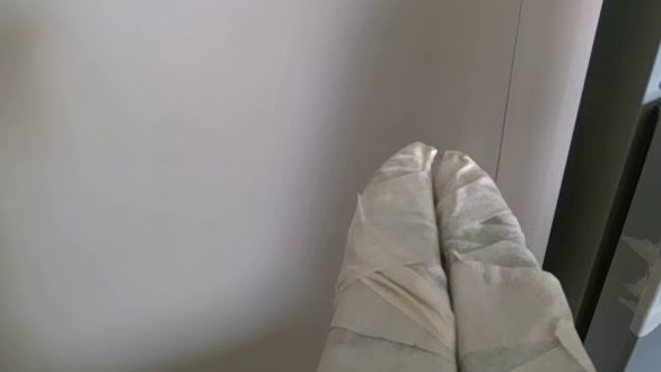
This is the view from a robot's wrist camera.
<question>Range to the spot at (40, 140) (cm)? Round it. Answer in JSON.</question>
<answer>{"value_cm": 28}</answer>
<question>Is the spot at (558, 94) less than 30 centimetres away from where the picture was taken? Answer in JSON.</question>
<answer>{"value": false}</answer>
<question>How far away does the spot at (195, 192) sit from the point where this was shot (cm)? Round it. Answer in JSON.</question>
<answer>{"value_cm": 34}</answer>
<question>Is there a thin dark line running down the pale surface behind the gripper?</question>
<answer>Yes, there is</answer>
<question>From the camera, how far is the spot at (616, 311) (cm)? Round it. Answer in JSON.</question>
<answer>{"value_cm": 59}</answer>
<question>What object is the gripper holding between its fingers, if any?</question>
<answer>Nothing; its fingers are closed together</answer>
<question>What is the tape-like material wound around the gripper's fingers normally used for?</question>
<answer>Wrapping or sticking things</answer>
